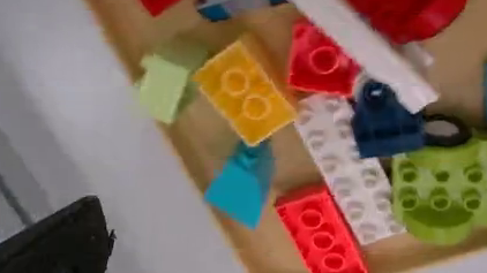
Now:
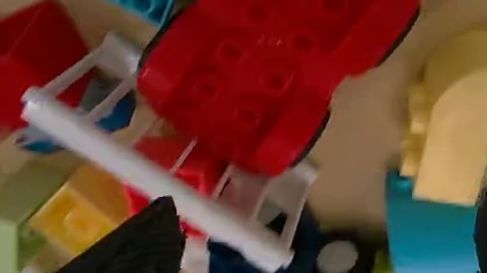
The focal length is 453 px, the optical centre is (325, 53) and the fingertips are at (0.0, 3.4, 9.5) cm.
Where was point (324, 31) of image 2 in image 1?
out of view
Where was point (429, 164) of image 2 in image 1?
out of view
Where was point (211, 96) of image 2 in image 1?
out of view
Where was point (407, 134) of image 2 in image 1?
out of view
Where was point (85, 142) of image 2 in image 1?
out of view
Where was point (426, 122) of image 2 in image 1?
out of view
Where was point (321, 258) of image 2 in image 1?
[430, 126]
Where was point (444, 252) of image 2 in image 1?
out of view
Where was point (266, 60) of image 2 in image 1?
out of view
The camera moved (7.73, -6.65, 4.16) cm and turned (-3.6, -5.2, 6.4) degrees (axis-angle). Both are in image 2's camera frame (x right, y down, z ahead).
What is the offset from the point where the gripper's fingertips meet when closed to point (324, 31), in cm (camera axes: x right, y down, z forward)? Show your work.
Same point in image 1: out of view, so can't triangulate
Depth by eye ≈ 13.2 cm
Right of the camera = (x - centre x) * depth / focal length = (324 - 325) * 13.2 / 453 = 0.0 cm
Down from the camera = (y - centre y) * depth / focal length = (31 - 53) * 13.2 / 453 = -0.6 cm
From the fingertips = (right, down, depth) - fingertips = (0.0, -0.6, 13.2) - (0.0, 3.4, 9.5) = (0.0, -4.0, 3.7) cm
Between the fingers? no
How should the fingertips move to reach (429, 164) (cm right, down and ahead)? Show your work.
Same point in image 1: out of view, so can't triangulate
Depth by eye ≈ 13.9 cm
Right of the camera = (x - centre x) * depth / focal length = (429 - 325) * 13.9 / 453 = 3.2 cm
Down from the camera = (y - centre y) * depth / focal length = (164 - 53) * 13.9 / 453 = 3.4 cm
From the fingertips = (right, down, depth) - fingertips = (3.2, 3.4, 13.9) - (0.0, 3.4, 9.5) = (3.2, 0.0, 4.4) cm
Between the fingers? no
